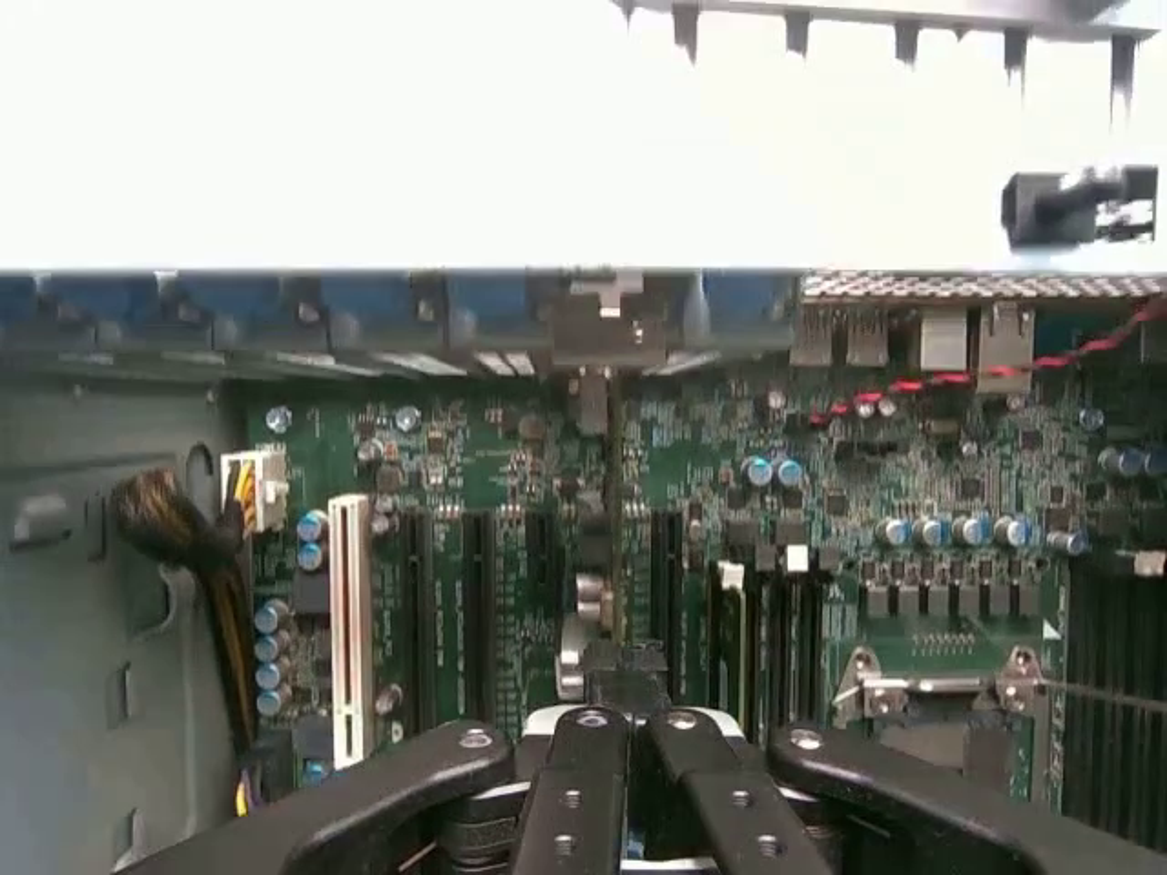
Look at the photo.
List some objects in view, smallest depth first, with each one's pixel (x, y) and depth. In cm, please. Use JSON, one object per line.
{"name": "black cable bundle", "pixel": [152, 513], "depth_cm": 16.6}
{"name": "green motherboard", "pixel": [876, 569], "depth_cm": 24.1}

